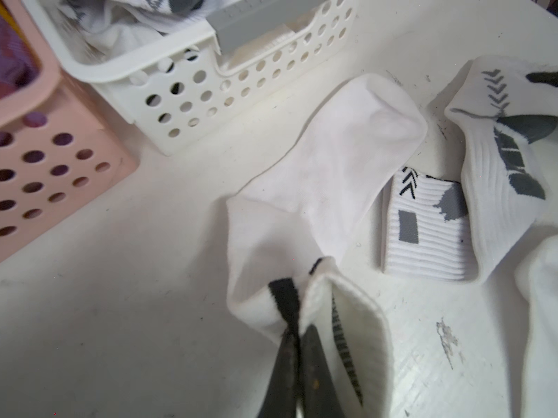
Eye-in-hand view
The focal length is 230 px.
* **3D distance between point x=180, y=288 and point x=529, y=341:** 21.9 cm.
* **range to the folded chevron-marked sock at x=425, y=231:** 15.7 cm.
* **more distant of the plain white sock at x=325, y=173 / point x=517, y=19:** Point x=517, y=19.
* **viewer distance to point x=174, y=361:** 14.7 cm.
